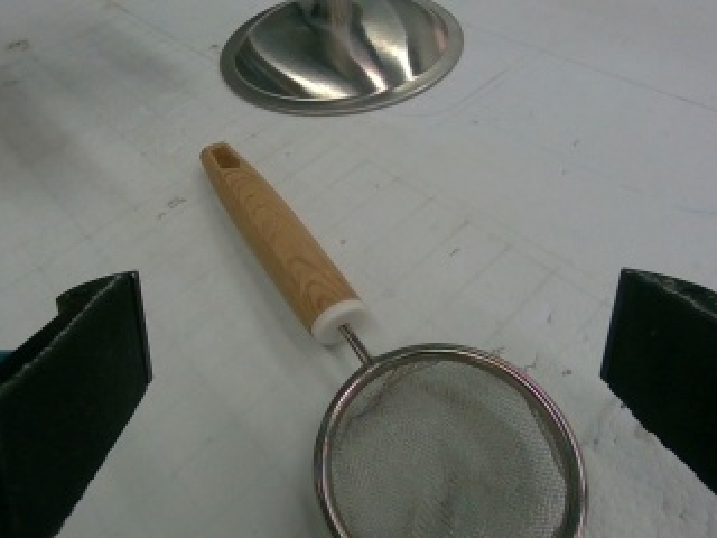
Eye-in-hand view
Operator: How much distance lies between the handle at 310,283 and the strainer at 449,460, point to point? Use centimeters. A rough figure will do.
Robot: around 7 centimeters
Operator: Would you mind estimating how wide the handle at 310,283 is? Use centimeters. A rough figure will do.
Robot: around 2 centimeters
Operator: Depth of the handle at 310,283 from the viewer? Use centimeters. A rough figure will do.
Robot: around 16 centimeters
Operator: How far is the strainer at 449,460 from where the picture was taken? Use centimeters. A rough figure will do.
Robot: around 14 centimeters
